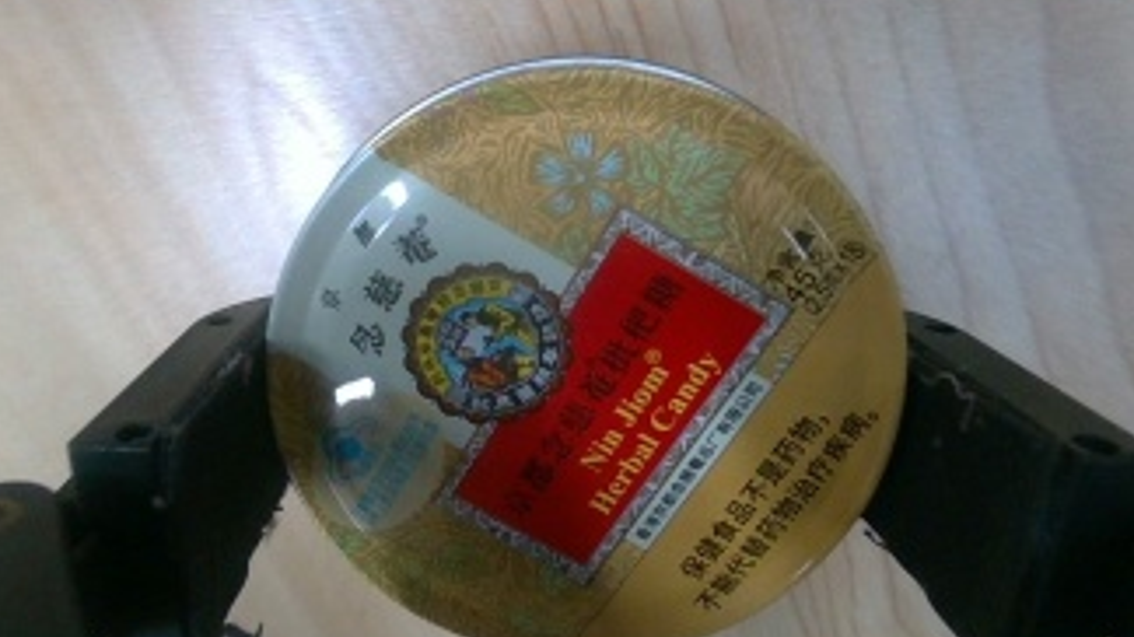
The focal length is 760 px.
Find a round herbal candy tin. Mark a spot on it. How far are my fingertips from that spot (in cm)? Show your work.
Where the fingertips would meet: at (549, 355), depth ≈ 11.2 cm
Round herbal candy tin: at (586, 320), depth ≈ 7.8 cm
Forward = object depth - fingertip depth = 7.8 - 11.2 = -3.4 cm
Right of the fingertips ≈ 0.1 cm
Down from the fingertips ≈ -0.6 cm
Total distance = √(forward² + right² + down²) = √((-3.4)² + 0.1² + (-0.6)²) = 3.5 cm
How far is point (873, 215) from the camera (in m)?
0.123
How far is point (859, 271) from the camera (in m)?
0.076
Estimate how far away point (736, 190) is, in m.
0.074
